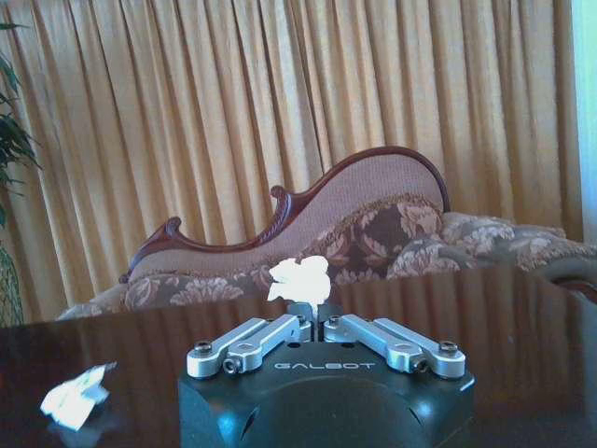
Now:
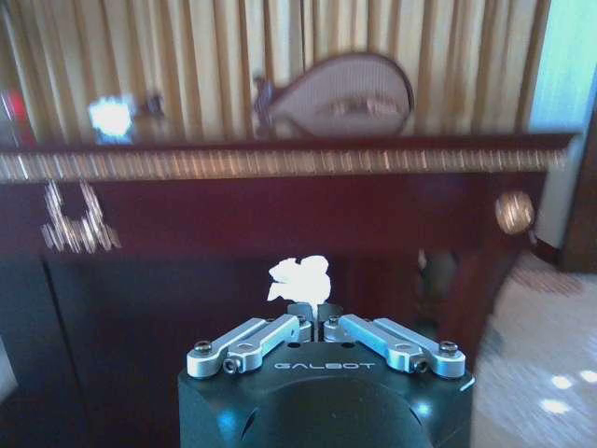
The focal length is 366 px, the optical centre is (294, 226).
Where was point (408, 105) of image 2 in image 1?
[442, 199]
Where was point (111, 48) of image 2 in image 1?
[132, 178]
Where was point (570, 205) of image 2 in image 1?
out of view
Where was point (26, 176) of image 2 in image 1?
out of view
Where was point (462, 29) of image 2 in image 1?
[480, 107]
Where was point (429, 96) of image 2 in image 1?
[459, 177]
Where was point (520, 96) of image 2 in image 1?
[560, 162]
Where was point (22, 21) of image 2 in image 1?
[52, 169]
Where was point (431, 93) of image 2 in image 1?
[461, 174]
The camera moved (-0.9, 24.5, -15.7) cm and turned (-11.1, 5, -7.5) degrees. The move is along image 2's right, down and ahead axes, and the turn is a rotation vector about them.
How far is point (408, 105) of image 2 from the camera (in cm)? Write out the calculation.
Match in image 1: (442, 199)
Lens distortion: small
With the camera's turn undone = (442, 199) rotated by (11.1, -5, 7.5) degrees = (416, 146)
Shift in y = 146 - 105 = 41 px
Pixels from centre = 146 - 226 = -80 px
Depth = (focal length * move down - pixels from centre * move ahead) / shift = (366 * 24.5 - (-80) * (-15.7)) / 41 = (8967 - 1256) / 41 = 7711 / 41 = 188.1 cm
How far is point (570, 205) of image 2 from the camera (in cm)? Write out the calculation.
Match in image 1: out of view, so can't triangulate
Depth ~ 174.6 cm
